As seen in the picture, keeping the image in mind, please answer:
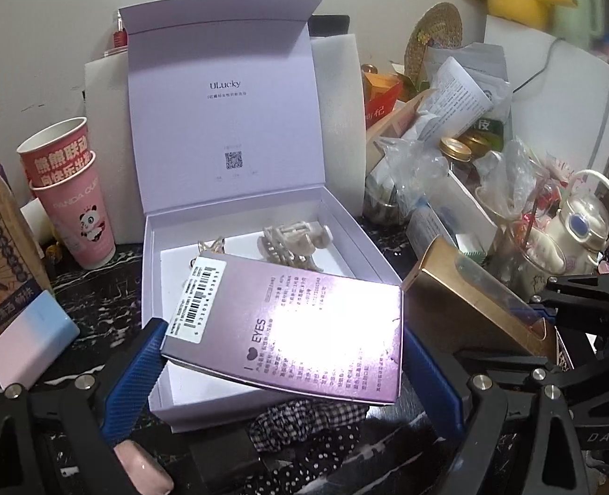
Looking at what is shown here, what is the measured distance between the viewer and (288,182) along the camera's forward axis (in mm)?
344

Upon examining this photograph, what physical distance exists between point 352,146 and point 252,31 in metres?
0.193

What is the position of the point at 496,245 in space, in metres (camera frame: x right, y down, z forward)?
(0.252, -0.001, 0.315)

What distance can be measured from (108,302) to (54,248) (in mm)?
136

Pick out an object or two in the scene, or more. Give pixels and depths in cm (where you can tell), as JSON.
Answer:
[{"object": "purple eye-product carton", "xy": [282, 336], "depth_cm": 10.2}, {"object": "smaller clip", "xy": [212, 248]}, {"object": "open white gift box", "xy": [356, 228], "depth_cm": 31.1}]

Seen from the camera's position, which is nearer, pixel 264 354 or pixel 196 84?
pixel 264 354

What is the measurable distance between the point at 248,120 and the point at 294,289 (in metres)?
0.256

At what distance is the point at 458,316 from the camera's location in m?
0.118

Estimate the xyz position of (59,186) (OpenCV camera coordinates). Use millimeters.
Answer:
(-242, -60, 203)

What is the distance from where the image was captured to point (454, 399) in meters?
0.068

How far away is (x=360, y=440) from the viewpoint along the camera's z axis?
0.195 metres

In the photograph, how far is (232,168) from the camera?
31.3 cm

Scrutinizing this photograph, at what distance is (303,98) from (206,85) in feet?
0.385

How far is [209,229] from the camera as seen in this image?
0.336 metres

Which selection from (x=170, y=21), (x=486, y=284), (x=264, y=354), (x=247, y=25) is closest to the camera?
(x=264, y=354)

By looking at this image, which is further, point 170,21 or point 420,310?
point 170,21

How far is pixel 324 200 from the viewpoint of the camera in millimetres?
367

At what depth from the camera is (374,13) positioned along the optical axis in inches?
19.92
